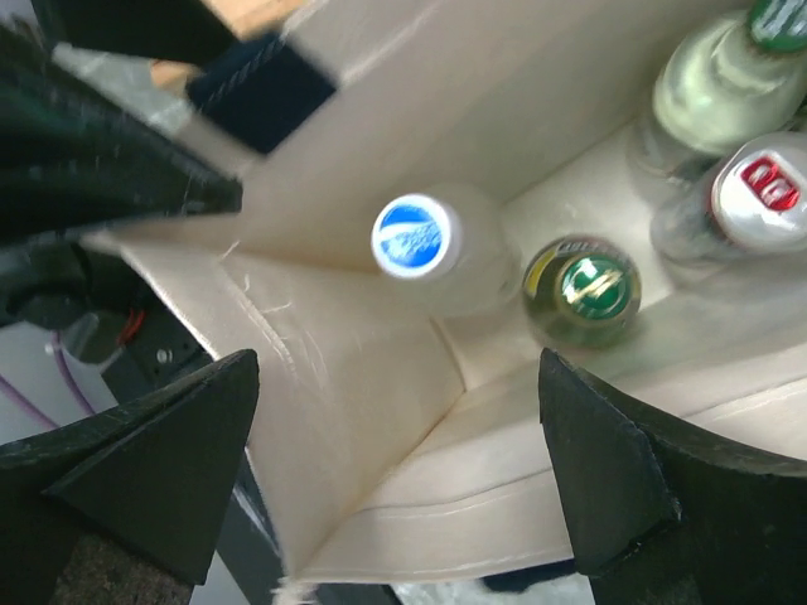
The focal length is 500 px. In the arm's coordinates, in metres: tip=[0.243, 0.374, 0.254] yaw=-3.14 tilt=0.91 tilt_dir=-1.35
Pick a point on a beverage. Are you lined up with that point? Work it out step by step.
Beverage: pixel (438, 240)
Spot straight below the gripper: (492, 327)
Error right in the image ≈ 0.006 m (as if seen from straight overhead; perspective puts the point's pixel left of the landing spot)
Error up in the image ≈ 0.040 m
Image right, in the arm's axes = (cos(yaw), sin(yaw)) = (cos(-3.14), sin(-3.14)) = (-1.000, -0.002)
Image up, in the arm's axes = (-sin(yaw), cos(yaw)) = (0.002, -1.000)
Move = error right × image right + error up × image up = 0.006 × (-1.000, -0.002) + 0.040 × (0.002, -1.000) = (-0.006, -0.040) m
Target = tip + move = (0.243, 0.374) + (-0.006, -0.040) = (0.237, 0.334) m
Length of the move = √((-0.006)² + (-0.040)²) = 0.040 m
Lined up (within 0.02 m)? 0.040 ≥ 0.02, so no
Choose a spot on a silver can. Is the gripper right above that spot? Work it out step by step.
Silver can: pixel (744, 211)
Spot straight below the gripper: (492, 327)
Error right in the image ≈ 0.127 m
Error up in the image ≈ 0.059 m
Image right, in the arm's axes = (cos(yaw), sin(yaw)) = (cos(-3.14), sin(-3.14)) = (-1.000, -0.002)
Image up, in the arm's axes = (-sin(yaw), cos(yaw)) = (0.002, -1.000)
Move = error right × image right + error up × image up = 0.127 × (-1.000, -0.002) + 0.059 × (0.002, -1.000) = (-0.127, -0.059) m
Target = tip + move = (0.243, 0.374) + (-0.127, -0.059) = (0.116, 0.315) m
Length of the move = √((-0.127)² + (-0.059)²) = 0.140 m
Lined up (within 0.02 m)? 0.140 ≥ 0.02, so no
